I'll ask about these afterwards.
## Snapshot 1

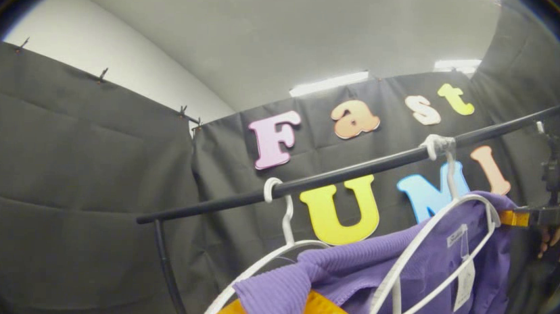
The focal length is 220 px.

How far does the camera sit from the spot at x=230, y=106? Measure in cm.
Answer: Around 296.2 cm
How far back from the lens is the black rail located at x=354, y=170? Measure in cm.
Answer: Around 23.4 cm
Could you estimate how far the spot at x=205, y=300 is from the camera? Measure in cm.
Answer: Around 73.8 cm
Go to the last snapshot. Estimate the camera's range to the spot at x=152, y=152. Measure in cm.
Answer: Around 94.3 cm
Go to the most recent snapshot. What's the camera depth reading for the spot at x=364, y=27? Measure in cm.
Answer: Around 178.8 cm
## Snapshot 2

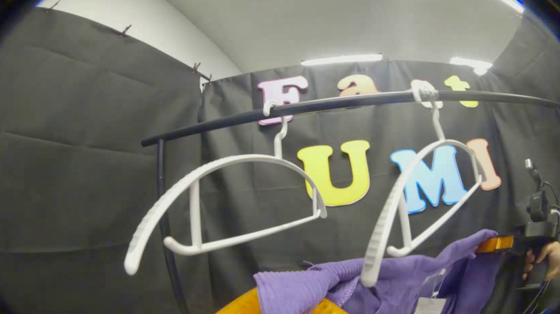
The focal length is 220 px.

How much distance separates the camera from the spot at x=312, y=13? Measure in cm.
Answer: Around 179.7 cm
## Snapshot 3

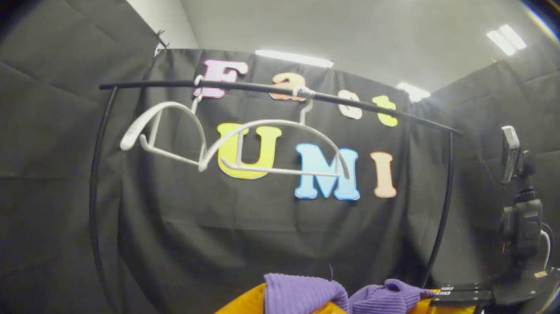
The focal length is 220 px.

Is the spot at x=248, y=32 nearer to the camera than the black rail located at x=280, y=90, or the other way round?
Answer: The black rail located at x=280, y=90
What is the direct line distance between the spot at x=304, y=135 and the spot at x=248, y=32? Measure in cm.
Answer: Around 215.7 cm
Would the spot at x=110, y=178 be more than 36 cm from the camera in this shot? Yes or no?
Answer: Yes
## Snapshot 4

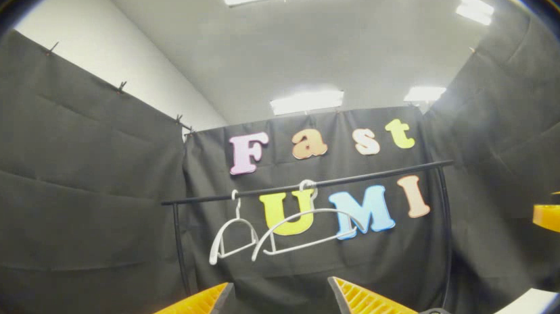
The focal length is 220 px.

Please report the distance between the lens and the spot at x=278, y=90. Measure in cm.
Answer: Around 299.3 cm
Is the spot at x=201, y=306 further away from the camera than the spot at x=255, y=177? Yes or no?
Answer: No
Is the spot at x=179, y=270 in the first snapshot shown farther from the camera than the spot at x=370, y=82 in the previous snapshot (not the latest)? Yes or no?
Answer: No
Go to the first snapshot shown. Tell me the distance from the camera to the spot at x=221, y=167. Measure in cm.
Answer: Around 112.6 cm
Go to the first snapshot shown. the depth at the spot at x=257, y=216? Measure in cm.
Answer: Around 96.2 cm
